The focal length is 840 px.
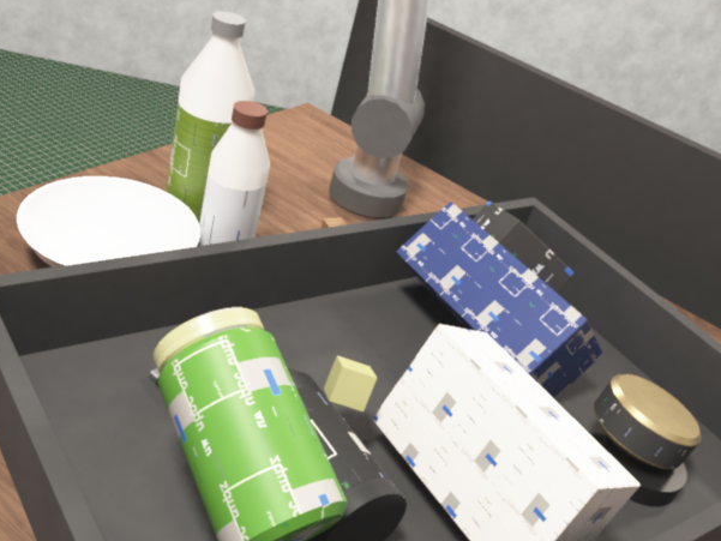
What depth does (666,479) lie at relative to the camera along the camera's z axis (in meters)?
0.700

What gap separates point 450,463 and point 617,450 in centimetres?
18.4

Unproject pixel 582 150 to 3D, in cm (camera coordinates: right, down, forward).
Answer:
(28.3, -15.3, 107.8)

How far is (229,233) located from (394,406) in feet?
0.786

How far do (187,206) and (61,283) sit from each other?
0.218 m

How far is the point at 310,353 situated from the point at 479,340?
0.165 meters

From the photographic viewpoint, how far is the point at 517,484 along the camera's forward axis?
22.53 inches

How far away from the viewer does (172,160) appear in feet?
2.725

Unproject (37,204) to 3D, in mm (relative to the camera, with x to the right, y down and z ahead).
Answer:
(-298, -61, 778)

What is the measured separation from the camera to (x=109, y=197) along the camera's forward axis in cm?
83.0

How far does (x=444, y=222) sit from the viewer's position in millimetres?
813

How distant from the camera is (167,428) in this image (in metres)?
0.636

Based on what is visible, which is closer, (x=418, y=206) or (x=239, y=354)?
(x=239, y=354)

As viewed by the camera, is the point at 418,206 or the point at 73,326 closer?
the point at 73,326

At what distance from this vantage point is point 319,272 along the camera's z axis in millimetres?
801

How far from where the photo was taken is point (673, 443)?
0.674m

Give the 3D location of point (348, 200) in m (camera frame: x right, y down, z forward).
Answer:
(-0.014, -0.080, 0.966)

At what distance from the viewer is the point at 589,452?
0.580 metres

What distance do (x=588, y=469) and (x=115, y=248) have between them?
1.575 feet

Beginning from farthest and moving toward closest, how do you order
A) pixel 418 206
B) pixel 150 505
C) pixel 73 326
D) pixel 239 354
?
1. pixel 418 206
2. pixel 73 326
3. pixel 150 505
4. pixel 239 354

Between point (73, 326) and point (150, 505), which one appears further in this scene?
point (73, 326)

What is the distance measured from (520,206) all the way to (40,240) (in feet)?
1.618

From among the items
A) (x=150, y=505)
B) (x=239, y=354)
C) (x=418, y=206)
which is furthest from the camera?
(x=418, y=206)
